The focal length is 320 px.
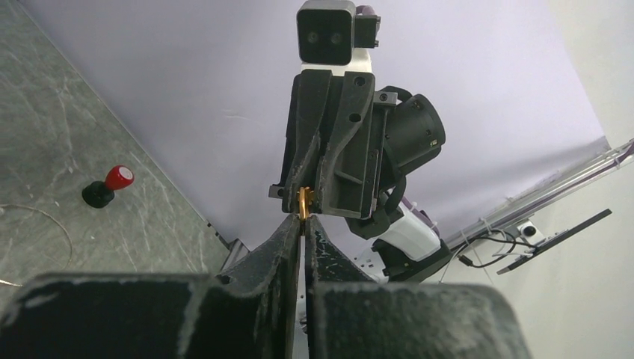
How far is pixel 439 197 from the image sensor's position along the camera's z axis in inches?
30.43

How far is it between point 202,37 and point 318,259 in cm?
71.6

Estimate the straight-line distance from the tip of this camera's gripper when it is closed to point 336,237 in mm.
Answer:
682

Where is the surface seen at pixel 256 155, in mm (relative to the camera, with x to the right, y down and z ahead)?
(-139, -62, 757)

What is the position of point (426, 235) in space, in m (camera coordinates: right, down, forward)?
(0.163, 0.079, 0.475)

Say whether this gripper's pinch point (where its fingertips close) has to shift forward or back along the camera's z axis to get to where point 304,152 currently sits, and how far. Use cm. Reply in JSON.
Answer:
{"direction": "forward", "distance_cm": 3.3}

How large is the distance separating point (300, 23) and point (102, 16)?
66.1 cm

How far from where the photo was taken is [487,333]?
3.1 centimetres

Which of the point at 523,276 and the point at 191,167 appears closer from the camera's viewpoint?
the point at 191,167

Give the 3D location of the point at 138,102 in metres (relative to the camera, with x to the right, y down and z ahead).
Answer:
(-0.404, -0.181, 0.728)

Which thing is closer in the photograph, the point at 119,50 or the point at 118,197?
the point at 118,197

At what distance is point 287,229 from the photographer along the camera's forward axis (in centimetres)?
11.9

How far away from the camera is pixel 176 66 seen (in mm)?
701

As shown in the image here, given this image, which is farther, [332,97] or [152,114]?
[152,114]

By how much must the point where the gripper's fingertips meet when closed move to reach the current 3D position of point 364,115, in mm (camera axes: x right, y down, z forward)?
(38, -60, 61)

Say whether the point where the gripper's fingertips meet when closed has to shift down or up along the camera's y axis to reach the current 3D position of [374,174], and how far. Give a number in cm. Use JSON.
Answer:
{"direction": "up", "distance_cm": 2.2}

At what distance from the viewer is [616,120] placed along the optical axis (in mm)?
756

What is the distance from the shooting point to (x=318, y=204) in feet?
0.52

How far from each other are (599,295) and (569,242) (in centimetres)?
23.8

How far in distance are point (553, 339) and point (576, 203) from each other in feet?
1.80

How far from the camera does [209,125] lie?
0.74 meters

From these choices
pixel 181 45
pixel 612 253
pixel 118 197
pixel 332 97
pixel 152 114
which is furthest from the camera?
pixel 612 253

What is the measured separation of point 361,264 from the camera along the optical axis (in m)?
0.56

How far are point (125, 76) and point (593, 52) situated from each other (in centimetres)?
104.3

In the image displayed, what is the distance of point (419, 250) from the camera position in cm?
49.6

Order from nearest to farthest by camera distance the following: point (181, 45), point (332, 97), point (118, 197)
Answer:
point (332, 97)
point (118, 197)
point (181, 45)

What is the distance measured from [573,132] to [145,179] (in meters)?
0.93
